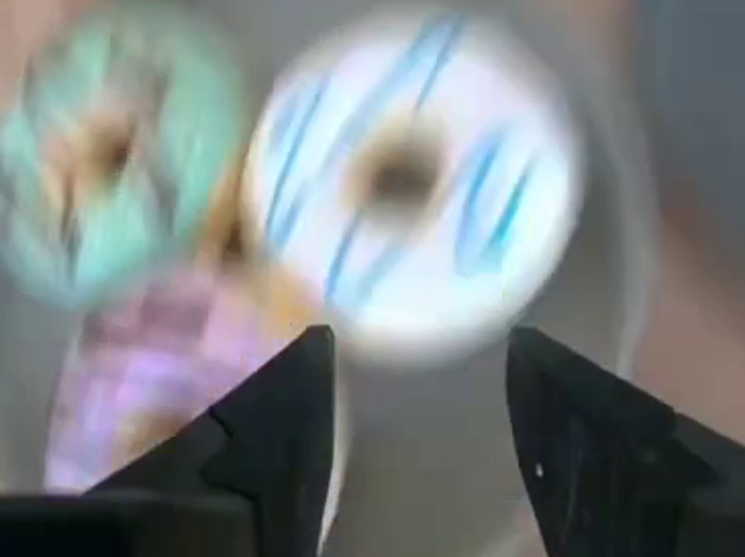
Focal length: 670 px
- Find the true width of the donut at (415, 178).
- 2.9 in.
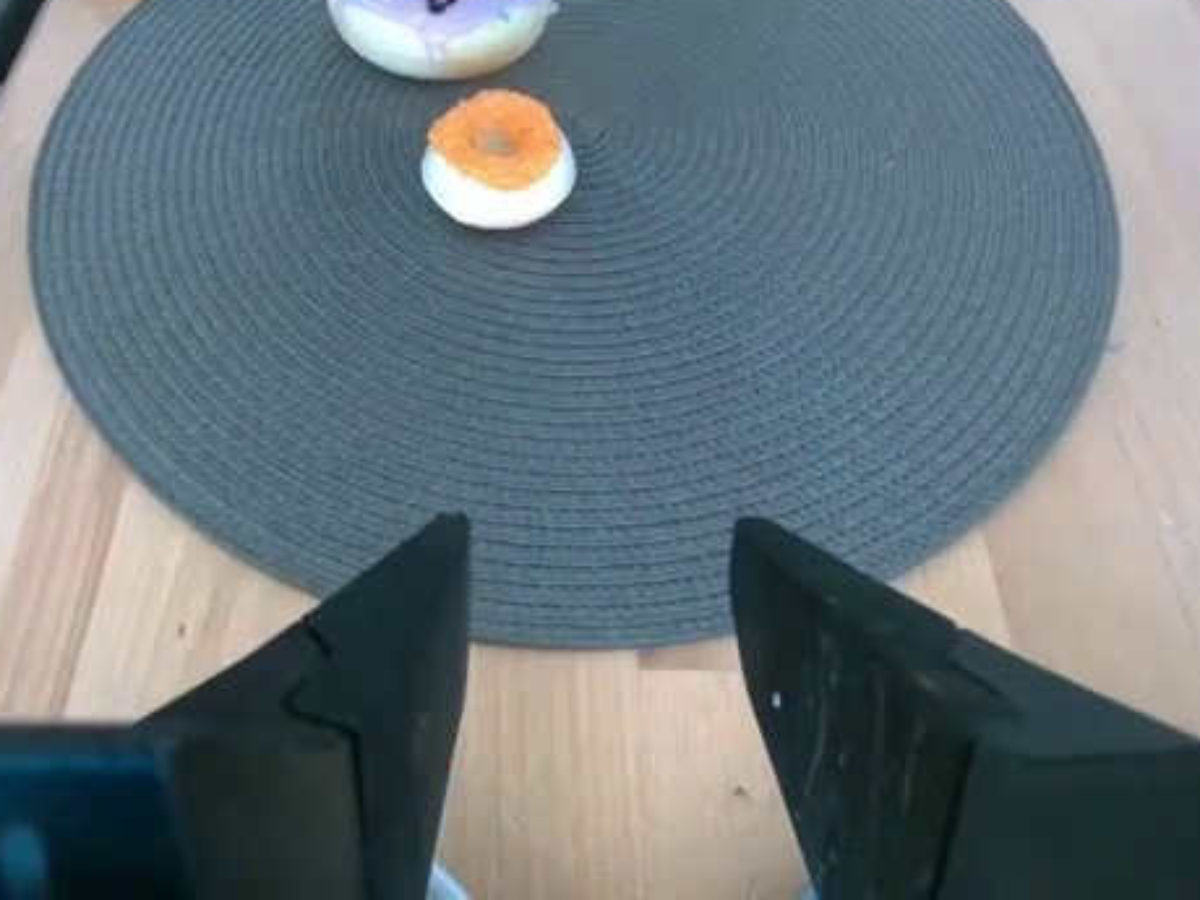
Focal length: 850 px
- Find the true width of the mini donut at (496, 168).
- 1.7 in.
